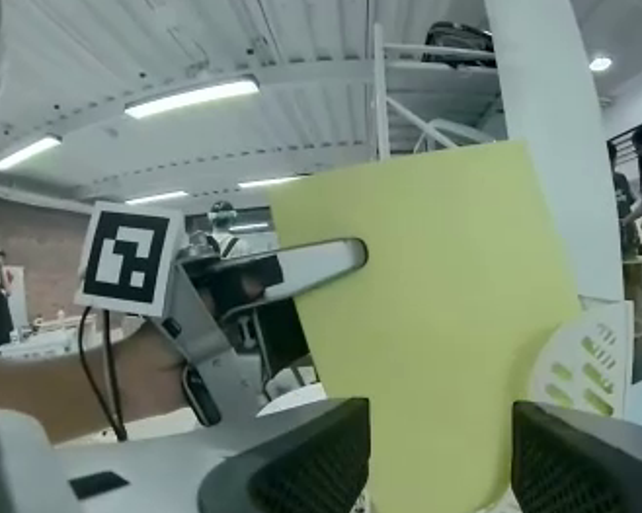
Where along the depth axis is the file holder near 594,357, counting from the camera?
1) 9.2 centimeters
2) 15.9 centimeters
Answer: 2)
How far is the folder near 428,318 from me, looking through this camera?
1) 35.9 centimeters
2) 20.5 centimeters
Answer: 2)
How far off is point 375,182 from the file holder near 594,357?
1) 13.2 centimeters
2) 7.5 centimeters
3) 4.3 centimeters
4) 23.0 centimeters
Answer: 4)
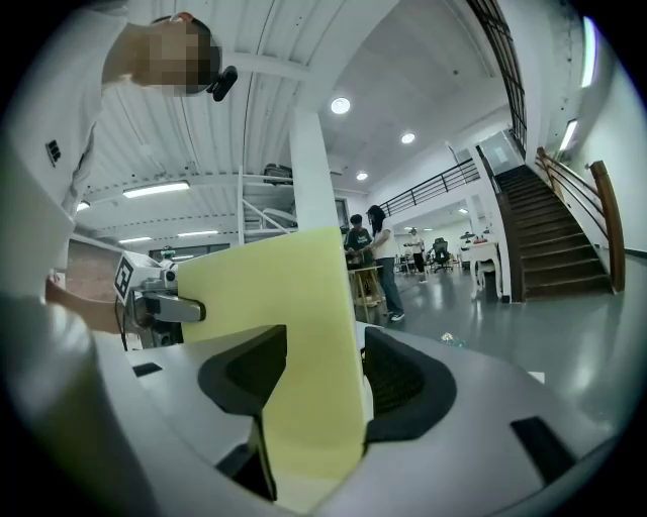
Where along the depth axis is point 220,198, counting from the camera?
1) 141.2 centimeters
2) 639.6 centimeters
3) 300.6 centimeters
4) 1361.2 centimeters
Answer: 3)
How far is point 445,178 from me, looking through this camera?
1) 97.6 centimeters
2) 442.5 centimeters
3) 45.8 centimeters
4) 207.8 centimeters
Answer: 2)
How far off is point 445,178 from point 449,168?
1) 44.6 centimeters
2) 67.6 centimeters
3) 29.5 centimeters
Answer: 1)
